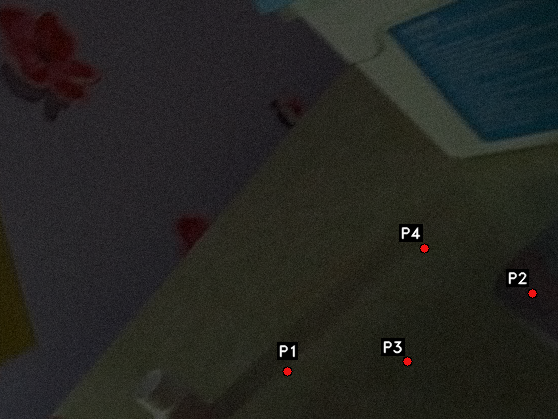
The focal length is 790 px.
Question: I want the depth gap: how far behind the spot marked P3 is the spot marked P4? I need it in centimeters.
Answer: 6.6 cm.

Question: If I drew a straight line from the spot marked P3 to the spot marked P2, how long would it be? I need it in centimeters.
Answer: 15.2 cm.

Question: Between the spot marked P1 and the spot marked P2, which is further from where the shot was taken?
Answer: The spot marked P1.

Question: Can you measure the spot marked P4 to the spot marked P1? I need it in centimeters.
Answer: 11.7 cm.

